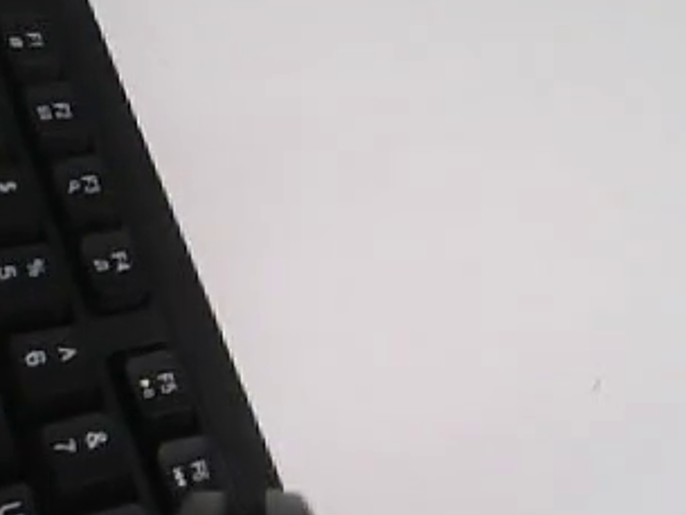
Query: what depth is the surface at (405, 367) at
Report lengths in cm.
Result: It's 27.8 centimetres away.
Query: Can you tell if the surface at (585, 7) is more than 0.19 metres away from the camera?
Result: Yes
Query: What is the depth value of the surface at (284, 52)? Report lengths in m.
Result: 0.311 metres from the camera.
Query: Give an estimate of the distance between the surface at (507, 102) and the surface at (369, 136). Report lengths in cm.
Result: Just about 5.4 centimetres.
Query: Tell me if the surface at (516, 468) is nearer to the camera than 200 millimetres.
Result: No
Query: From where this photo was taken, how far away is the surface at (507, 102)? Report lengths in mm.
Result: 343 millimetres or so.
